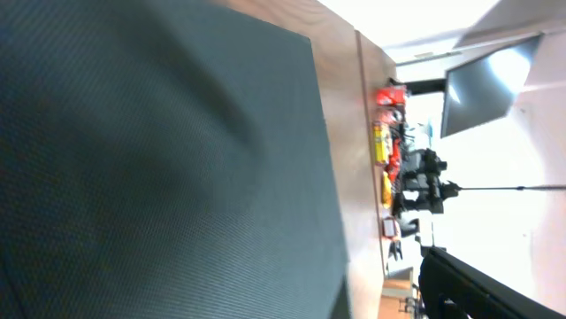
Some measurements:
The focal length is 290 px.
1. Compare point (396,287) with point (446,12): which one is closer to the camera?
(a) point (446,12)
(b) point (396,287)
a
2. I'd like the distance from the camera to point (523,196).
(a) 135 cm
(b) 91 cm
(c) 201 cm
c
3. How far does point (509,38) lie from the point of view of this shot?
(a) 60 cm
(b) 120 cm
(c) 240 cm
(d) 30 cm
b
